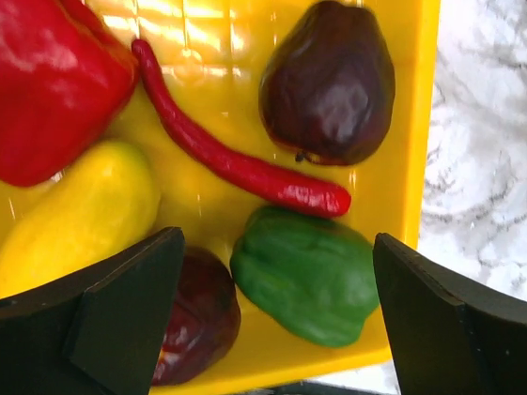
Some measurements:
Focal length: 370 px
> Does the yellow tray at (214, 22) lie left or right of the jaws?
Left, as far as I can tell.
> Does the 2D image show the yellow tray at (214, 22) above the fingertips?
Yes.
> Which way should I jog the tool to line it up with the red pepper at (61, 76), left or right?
Easy: left.
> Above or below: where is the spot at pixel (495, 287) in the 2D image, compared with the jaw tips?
The spot at pixel (495, 287) appears below the jaw tips in the 2D image.
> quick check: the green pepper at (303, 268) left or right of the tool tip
The answer is right.
